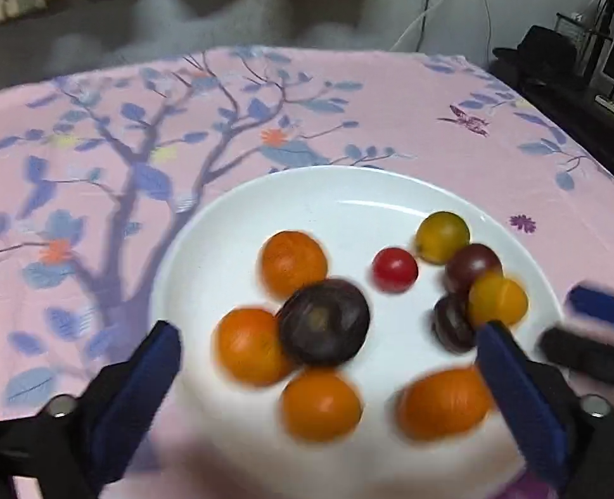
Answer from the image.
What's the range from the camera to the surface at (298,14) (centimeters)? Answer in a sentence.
From the viewpoint of this photo, the surface at (298,14) is 87.9 centimeters away.
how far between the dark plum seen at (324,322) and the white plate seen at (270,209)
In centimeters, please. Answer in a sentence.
The direct distance between the dark plum seen at (324,322) and the white plate seen at (270,209) works out to 12.9 centimeters.
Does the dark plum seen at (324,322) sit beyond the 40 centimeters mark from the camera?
no
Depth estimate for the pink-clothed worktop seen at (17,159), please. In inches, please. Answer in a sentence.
From the viewpoint of this photo, the pink-clothed worktop seen at (17,159) is 12.3 inches away.
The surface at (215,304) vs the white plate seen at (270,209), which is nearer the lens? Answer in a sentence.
Between the white plate seen at (270,209) and the surface at (215,304), the nearer to the camera turns out to be the surface at (215,304).
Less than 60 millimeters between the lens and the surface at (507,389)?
no
